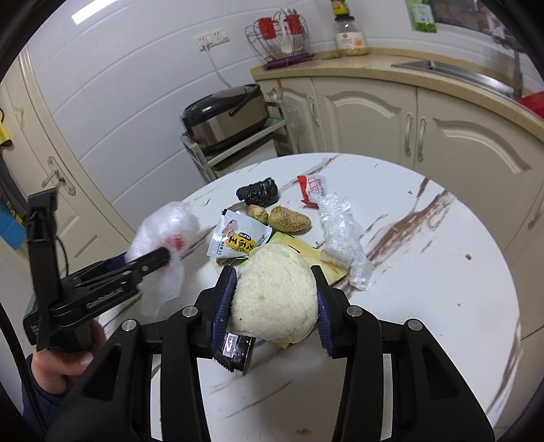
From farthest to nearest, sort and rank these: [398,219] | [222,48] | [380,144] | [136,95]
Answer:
[222,48], [136,95], [380,144], [398,219]

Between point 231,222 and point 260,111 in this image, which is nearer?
point 231,222

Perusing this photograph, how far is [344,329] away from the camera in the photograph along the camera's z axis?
69 mm

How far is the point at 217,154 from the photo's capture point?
819 millimetres

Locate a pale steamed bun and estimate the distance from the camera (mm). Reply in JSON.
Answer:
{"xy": [275, 292], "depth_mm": 95}

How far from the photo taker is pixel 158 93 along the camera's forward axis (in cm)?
77.8

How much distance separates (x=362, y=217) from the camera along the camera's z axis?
0.764 feet

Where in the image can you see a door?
(51, 170)

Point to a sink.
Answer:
(452,71)

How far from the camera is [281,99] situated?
920 mm

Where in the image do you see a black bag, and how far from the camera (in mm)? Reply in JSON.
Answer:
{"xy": [258, 192], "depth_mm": 284}

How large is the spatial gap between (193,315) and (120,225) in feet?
4.053

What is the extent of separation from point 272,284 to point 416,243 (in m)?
0.178

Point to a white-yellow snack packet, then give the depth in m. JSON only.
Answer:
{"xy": [238, 238], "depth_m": 0.213}

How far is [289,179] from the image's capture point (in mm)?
327

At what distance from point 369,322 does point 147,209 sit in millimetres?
1222

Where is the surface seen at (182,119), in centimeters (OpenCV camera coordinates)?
(-37.8, -43.0, 77.2)

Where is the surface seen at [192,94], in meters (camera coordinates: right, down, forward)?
(-0.392, -0.627, 0.871)

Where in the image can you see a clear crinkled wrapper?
[343,238]

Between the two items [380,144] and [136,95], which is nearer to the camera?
[380,144]

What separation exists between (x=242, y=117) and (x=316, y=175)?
60.8 cm

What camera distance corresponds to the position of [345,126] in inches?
28.70

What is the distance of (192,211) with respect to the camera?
35.3cm
